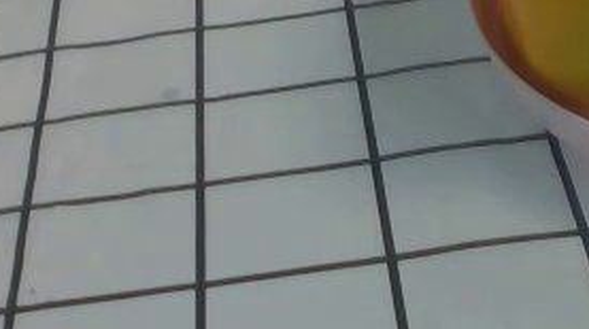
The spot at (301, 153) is 0.0cm above the table.
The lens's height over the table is 22.0cm.
